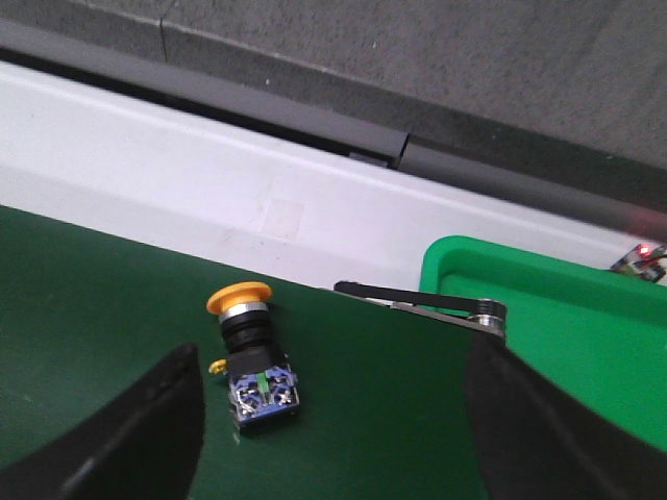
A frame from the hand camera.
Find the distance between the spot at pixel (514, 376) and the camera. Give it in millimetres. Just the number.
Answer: 91
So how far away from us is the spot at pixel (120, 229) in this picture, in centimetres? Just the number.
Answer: 40.6
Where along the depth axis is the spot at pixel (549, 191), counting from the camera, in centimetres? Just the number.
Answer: 47.1
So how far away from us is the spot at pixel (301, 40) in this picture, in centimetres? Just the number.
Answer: 42.7
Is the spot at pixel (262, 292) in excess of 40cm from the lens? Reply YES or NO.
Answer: NO
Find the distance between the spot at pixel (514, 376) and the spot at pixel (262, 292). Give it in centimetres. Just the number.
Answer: 22.9
